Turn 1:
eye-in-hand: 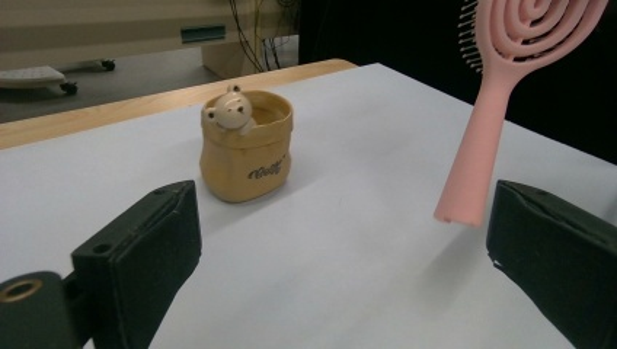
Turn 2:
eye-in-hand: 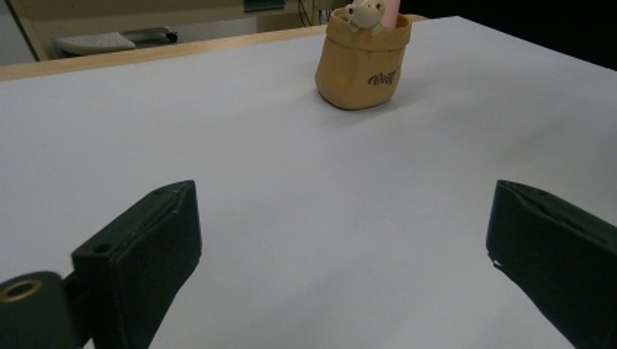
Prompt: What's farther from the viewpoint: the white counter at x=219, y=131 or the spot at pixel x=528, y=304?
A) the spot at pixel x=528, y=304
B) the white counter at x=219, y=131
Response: B) the white counter at x=219, y=131

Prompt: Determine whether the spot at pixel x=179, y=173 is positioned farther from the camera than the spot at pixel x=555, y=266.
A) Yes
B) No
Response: A) Yes

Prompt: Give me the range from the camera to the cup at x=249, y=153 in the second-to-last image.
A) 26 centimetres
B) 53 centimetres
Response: A) 26 centimetres

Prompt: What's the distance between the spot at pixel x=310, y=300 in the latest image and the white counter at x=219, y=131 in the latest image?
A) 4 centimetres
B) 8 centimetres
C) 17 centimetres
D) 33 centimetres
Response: C) 17 centimetres

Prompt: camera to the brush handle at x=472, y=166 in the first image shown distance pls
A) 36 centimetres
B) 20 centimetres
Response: B) 20 centimetres

